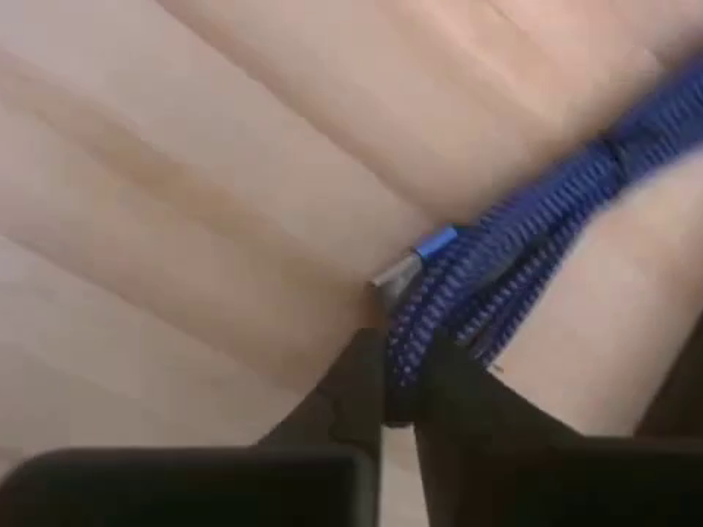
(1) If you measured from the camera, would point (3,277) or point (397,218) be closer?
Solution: Measured from the camera, the closer of point (3,277) and point (397,218) is point (3,277).
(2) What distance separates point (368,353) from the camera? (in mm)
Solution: Point (368,353) lies at roughly 88 millimetres from the camera.
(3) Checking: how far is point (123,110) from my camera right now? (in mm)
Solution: From the lens, point (123,110) is about 77 millimetres away.
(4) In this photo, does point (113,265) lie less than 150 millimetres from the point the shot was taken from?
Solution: yes
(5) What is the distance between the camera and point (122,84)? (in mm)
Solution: Along the camera's viewing axis, point (122,84) is 76 millimetres out.
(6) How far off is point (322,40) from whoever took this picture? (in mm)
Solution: The distance between the lens and point (322,40) is 85 millimetres.
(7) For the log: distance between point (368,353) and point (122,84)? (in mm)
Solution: The distance from point (368,353) to point (122,84) is 62 millimetres.
